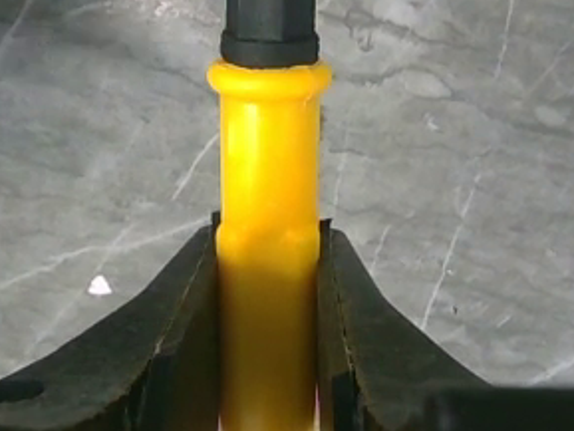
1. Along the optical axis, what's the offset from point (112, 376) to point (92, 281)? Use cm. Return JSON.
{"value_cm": 21.5}
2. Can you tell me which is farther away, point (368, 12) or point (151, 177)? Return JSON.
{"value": "point (151, 177)"}
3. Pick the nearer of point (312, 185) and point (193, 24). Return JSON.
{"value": "point (312, 185)"}
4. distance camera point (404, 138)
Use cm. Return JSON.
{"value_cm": 24.9}
